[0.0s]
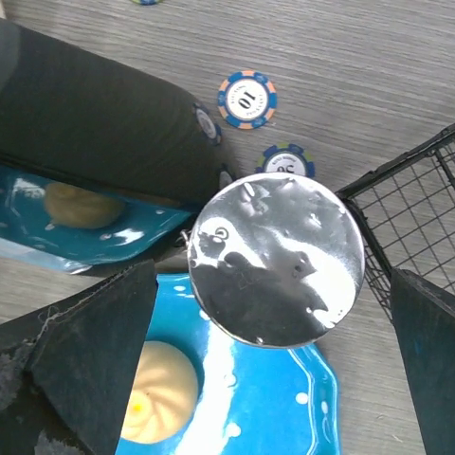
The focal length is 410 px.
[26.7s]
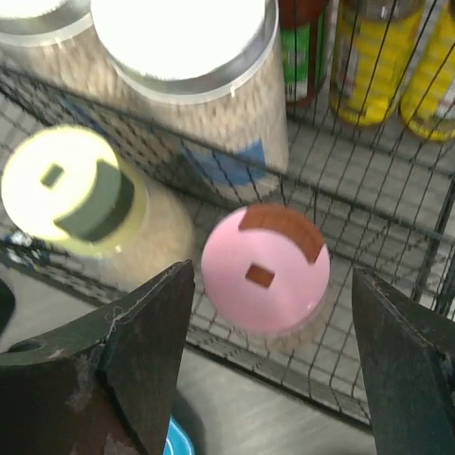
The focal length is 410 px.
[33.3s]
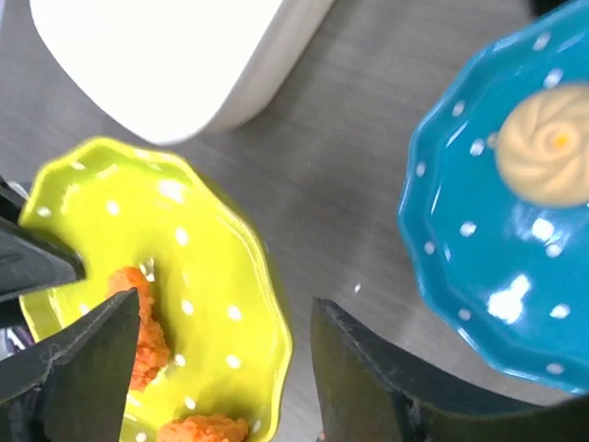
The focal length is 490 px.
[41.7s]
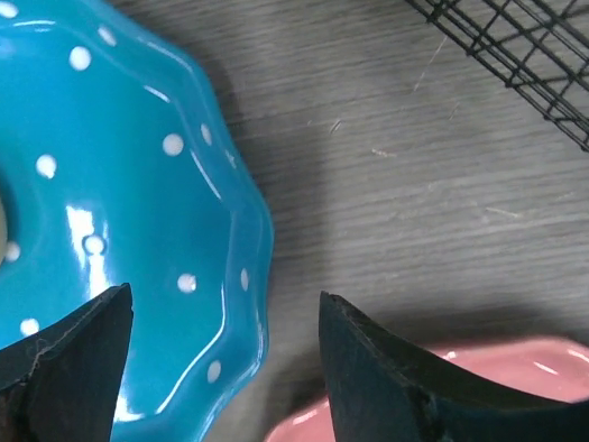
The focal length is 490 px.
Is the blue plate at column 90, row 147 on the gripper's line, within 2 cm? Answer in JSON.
{"answer": false}

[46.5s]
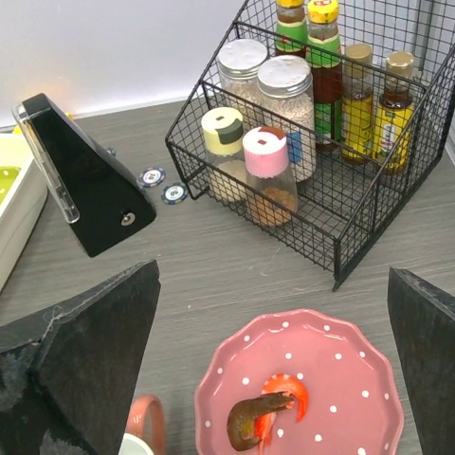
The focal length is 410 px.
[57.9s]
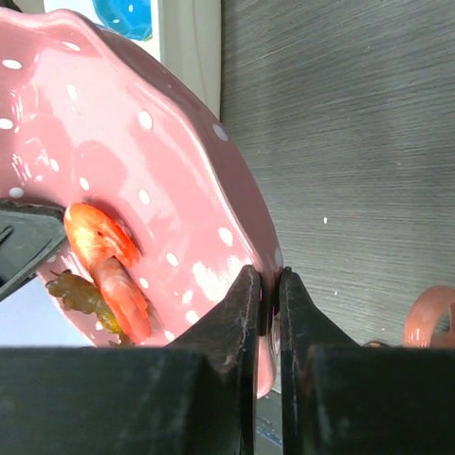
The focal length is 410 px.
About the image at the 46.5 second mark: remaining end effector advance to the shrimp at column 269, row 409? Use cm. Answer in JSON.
{"answer_cm": 3.0}

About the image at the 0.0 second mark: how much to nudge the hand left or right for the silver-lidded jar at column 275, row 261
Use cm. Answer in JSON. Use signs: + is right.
{"right_cm": 0.2}

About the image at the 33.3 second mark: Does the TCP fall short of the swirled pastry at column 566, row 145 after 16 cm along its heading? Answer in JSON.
{"answer": false}

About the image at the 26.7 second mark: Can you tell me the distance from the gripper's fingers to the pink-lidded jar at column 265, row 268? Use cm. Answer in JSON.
{"answer_cm": 0.6}

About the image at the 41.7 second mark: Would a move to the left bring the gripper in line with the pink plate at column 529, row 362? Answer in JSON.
{"answer": false}

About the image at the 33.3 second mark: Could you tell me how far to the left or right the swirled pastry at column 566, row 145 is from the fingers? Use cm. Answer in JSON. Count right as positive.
{"right_cm": 15.6}

